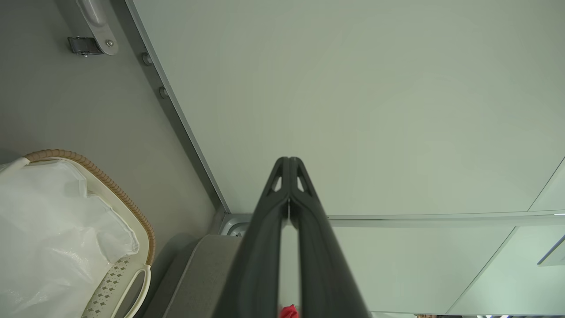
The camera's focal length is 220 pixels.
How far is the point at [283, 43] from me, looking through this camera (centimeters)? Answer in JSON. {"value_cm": 50.5}
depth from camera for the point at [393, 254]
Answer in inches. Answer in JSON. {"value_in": 38.1}
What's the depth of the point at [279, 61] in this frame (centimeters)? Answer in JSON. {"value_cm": 53.2}
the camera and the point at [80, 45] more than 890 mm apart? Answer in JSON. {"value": false}
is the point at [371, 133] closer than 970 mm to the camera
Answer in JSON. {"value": true}
